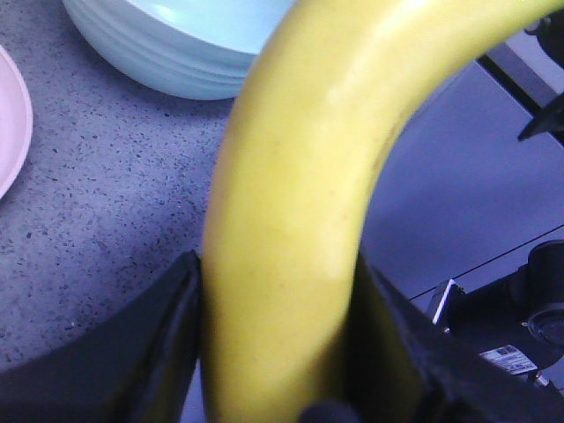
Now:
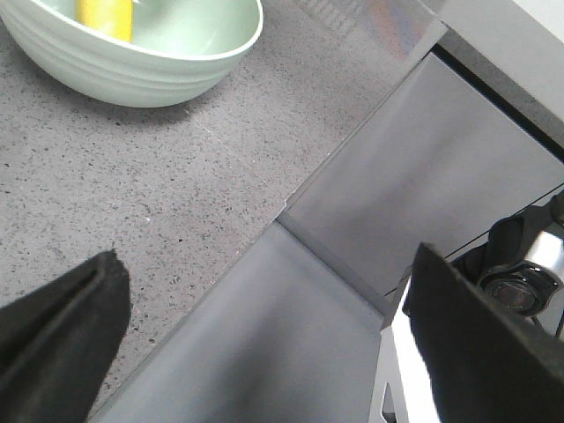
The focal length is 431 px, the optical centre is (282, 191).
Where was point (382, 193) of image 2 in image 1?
[407, 201]
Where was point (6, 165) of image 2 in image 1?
[54, 150]
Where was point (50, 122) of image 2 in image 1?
[100, 108]
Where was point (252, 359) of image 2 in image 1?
hidden
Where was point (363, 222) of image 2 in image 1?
[385, 228]
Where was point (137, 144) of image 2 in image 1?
[185, 138]
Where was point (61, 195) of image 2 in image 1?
[108, 186]
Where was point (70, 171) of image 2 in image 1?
[118, 161]
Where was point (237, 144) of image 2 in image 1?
hidden
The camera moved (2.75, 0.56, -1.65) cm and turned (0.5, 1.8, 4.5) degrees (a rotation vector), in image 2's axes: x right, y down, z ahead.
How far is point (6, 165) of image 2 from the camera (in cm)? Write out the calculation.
In image 1: (54, 150)
Lens distortion: small
Corrected for the turn = (54, 150) rotated by (-0.5, -1.8, -4.5) degrees = (34, 172)
Disparity in x = 34 - 6 = 28 px
Pixels from centre = 34 - 282 = -248 px
Depth = (focal length * move right - pixels from centre * move ahead) / disparity = (431 * 2.75 - (-248) * (-1.65)) / 28 = (1185.25 - 409.2) / 28 = 776.05 / 28 = 27.7 cm
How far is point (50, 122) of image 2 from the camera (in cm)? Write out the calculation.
In image 1: (100, 108)
Lens distortion: small
Corrected for the turn = (100, 108) rotated by (-0.5, -1.8, -4.5) degrees = (78, 126)
Disparity in x = 78 - 50 = 28 px
Pixels from centre = 78 - 282 = -204 px
Depth = (focal length * move right - pixels from centre * move ahead) / disparity = (431 * 2.75 - (-204) * (-1.65)) / 28 = (1185.25 - 336.6) / 28 = 848.65 / 28 = 30.3 cm
